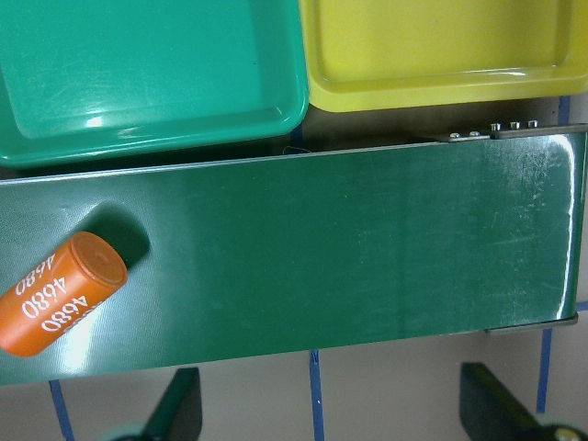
The estimated depth of the point at <194, 118> from the camera is 34 cm.
In the depth comparison of the point at <308, 72> and the point at <535, 344>, the closer one is the point at <308, 72>.
In this image, the depth of the point at <81, 170> is roughly 34 cm.
Looking through the camera, the point at <535, 278> is about 33 cm away.
The depth of the point at <21, 202> is 29 cm.
